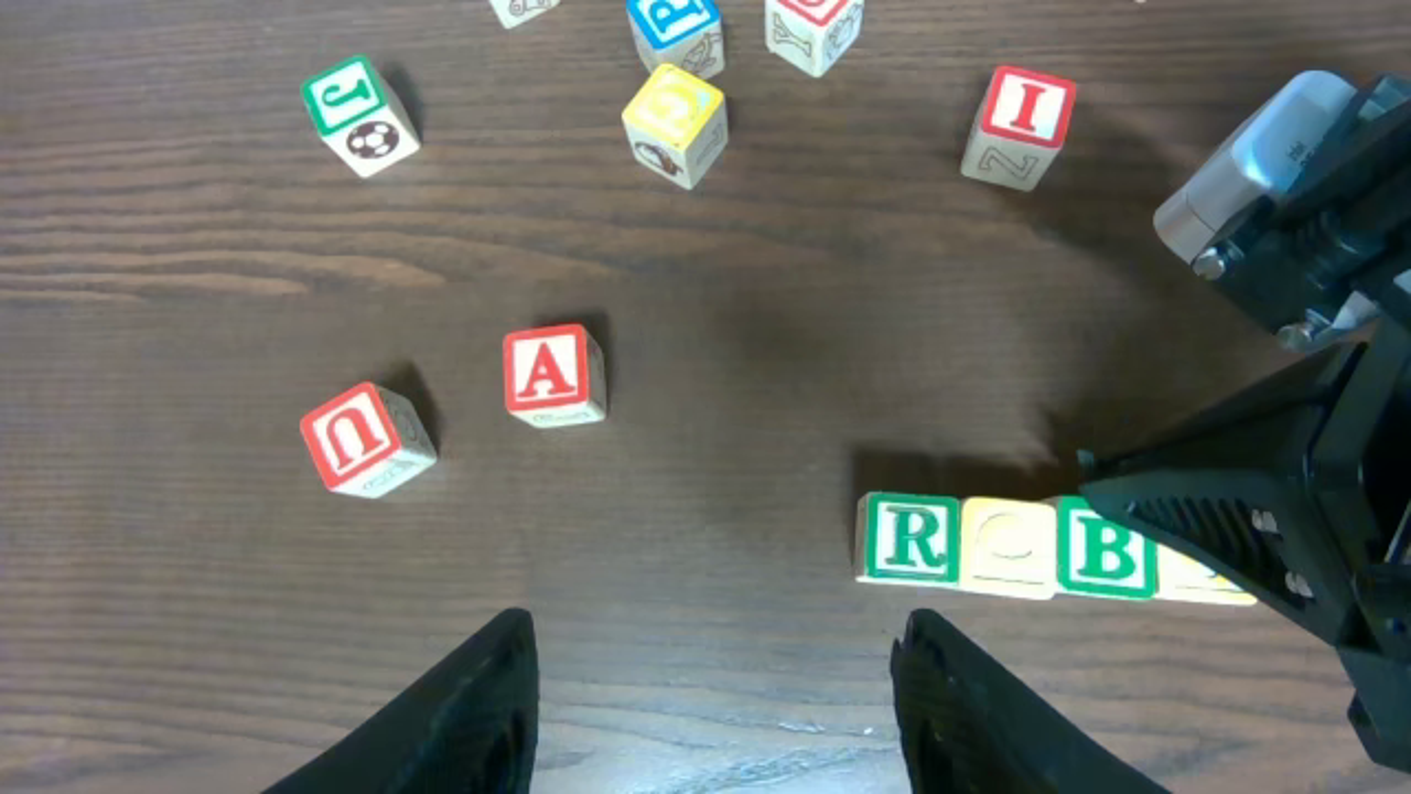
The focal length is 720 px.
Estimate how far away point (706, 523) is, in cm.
26.8
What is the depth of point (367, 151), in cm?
30.1
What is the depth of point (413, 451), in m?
0.263
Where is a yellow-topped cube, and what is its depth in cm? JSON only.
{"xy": [673, 117], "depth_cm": 27.4}
